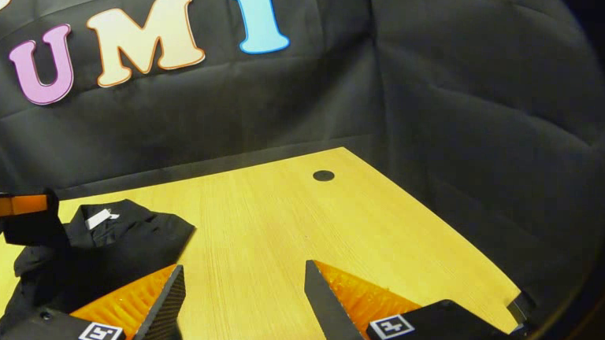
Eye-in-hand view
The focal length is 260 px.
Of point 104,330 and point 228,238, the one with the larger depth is point 228,238.
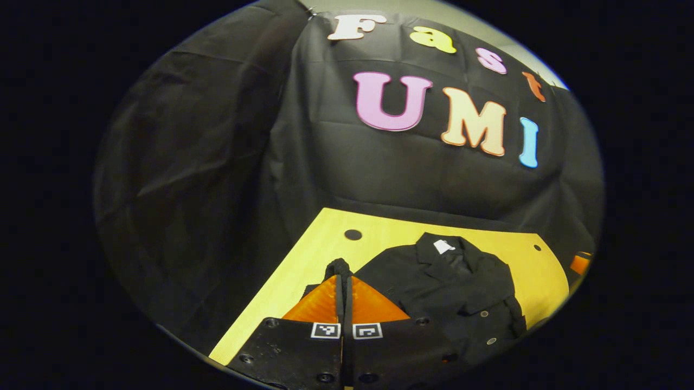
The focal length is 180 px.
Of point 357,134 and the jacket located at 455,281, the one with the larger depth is point 357,134.
